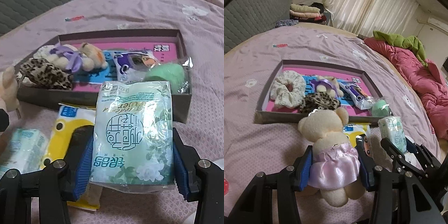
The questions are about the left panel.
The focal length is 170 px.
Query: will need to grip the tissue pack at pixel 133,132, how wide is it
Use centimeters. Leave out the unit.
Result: 5.1
